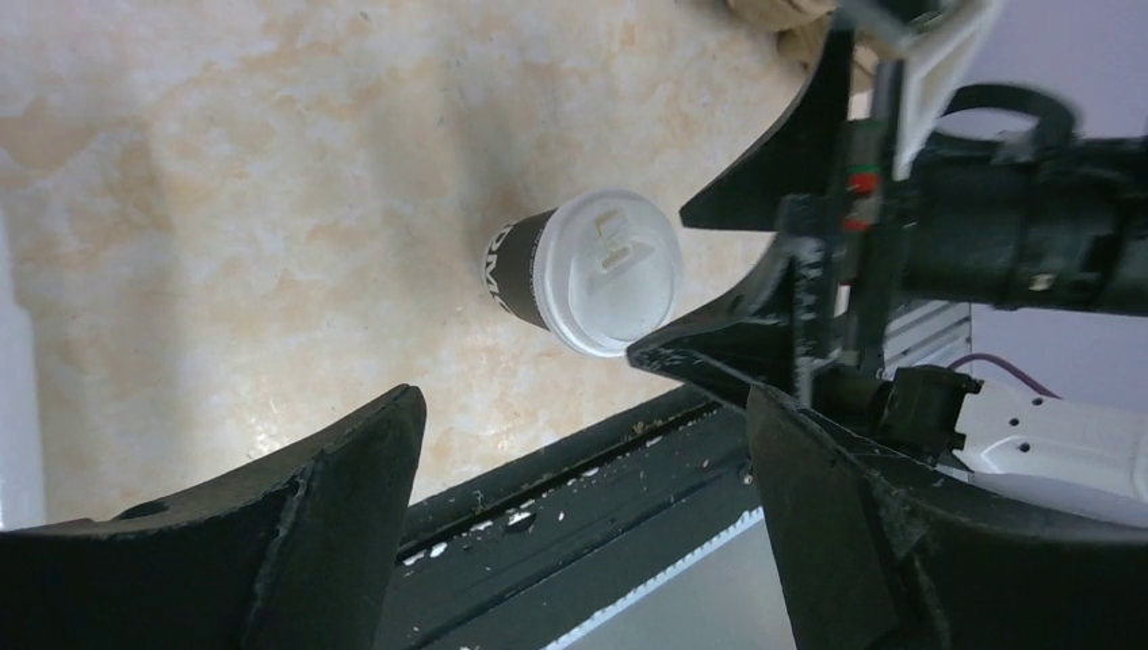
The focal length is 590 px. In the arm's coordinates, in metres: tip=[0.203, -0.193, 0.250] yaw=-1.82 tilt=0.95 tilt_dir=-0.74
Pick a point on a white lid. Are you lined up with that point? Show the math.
White lid: at (608, 257)
Spot straight below the gripper: (364, 333)
Gap right in the picture ≈ 0.094 m
Gap up in the picture ≈ 0.043 m
Picture right, in the arm's axes = (cos(yaw), sin(yaw)) = (cos(-1.82), sin(-1.82)) = (-0.247, -0.969)
Picture up, in the arm's axes = (-sin(yaw), cos(yaw)) = (0.969, -0.247)
Move = gap right × picture right + gap up × picture up = 0.094 × (-0.247, -0.969) + 0.043 × (0.969, -0.247) = (0.018, -0.102) m
Target = tip + move = (0.203, -0.193) + (0.018, -0.102) = (0.221, -0.295) m
Distance to move = √(0.018² + (-0.102)²) = 0.104 m
Lined up (within 0.02 m)? 0.104 ≥ 0.02, so no
